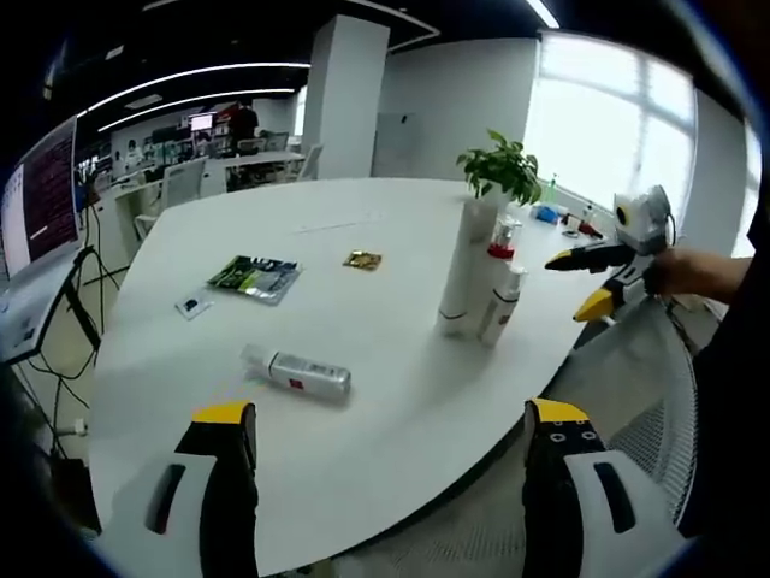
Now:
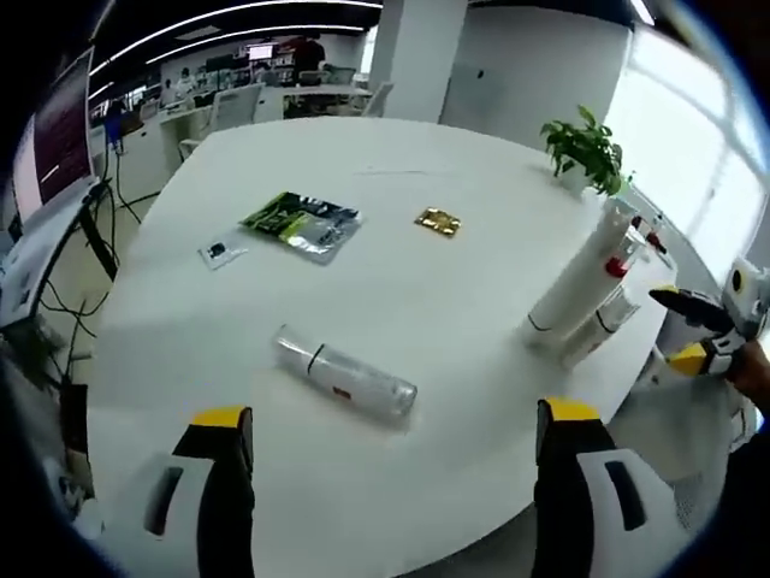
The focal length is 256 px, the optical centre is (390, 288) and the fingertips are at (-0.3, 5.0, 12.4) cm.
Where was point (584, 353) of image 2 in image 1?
[496, 326]
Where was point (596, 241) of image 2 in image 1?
[465, 232]
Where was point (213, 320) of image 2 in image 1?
[194, 354]
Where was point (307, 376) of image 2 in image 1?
[269, 377]
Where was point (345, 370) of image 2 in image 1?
[295, 364]
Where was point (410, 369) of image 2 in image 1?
[348, 365]
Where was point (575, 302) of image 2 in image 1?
[471, 287]
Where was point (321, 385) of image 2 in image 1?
[280, 382]
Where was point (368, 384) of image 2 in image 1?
[314, 373]
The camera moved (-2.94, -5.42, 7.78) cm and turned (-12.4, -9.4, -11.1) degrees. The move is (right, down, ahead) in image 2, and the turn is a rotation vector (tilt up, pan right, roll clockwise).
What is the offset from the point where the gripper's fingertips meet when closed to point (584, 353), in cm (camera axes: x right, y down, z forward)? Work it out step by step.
In image 1: (496, 326)
Lens distortion: too large to triangulate
Depth by eye ≈ 21.1 cm
Right of the camera ≈ 21.0 cm
Down from the camera ≈ 7.0 cm
From the fingertips = (right, down, depth) - fingertips = (21.0, 7.0, 21.1) - (-0.3, 5.0, 12.4) = (21.3, 2.0, 8.7) cm
Is that point where the fingertips would close? no
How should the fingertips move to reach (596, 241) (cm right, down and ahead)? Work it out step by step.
In image 1: (465, 232)
Lens distortion: too large to triangulate
Depth by eye ≈ 15.3 cm
Right of the camera ≈ 16.5 cm
Down from the camera ≈ -3.8 cm
From the fingertips = (right, down, depth) - fingertips = (16.5, -3.8, 15.3) - (-0.3, 5.0, 12.4) = (16.8, -8.8, 2.9) cm
Is that point where the fingertips would close? no
